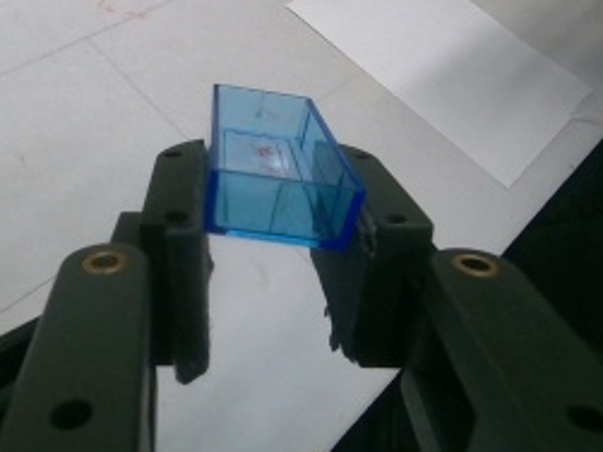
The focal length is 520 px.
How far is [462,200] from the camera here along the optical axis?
9.66 inches

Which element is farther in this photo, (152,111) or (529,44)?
(529,44)

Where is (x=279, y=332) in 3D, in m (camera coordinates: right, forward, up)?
(-0.008, 0.185, -0.038)

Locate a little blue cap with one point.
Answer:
(275, 176)

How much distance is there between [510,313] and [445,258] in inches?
0.58

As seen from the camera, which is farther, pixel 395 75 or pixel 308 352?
pixel 395 75

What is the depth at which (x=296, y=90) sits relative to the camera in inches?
9.86

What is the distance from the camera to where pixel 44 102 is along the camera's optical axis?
203 millimetres

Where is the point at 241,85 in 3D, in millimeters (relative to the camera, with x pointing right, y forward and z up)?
(-28, 242, 65)

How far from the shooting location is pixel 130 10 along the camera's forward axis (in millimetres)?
246

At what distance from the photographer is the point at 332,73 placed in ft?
0.865

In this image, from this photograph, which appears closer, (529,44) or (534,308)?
(534,308)

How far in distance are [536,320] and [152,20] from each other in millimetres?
231

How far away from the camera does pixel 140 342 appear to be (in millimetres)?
61

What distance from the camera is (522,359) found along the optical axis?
0.065 meters

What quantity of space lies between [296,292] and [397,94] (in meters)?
0.126

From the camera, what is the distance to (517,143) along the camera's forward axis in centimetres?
27.7
